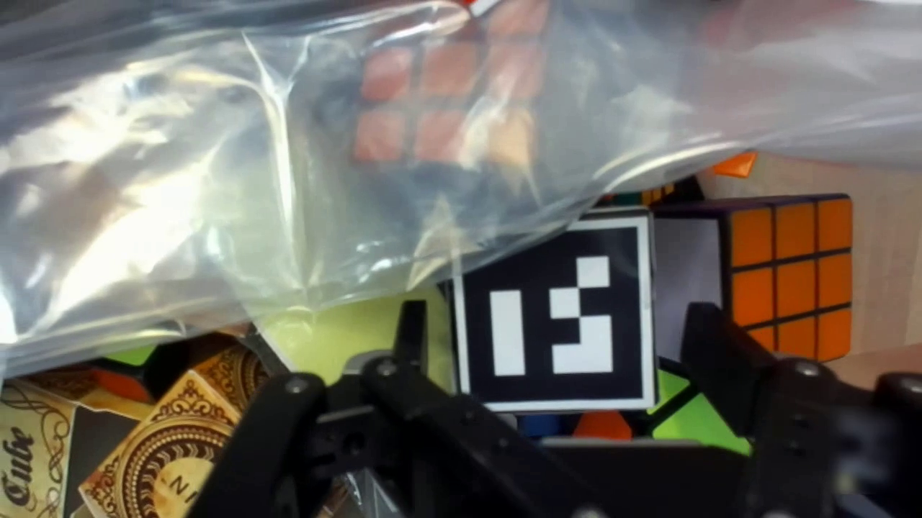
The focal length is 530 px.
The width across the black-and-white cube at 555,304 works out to 5.5 cm.
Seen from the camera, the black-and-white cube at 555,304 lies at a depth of 14.7 cm.
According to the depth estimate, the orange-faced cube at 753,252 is 16.6 cm from the camera.
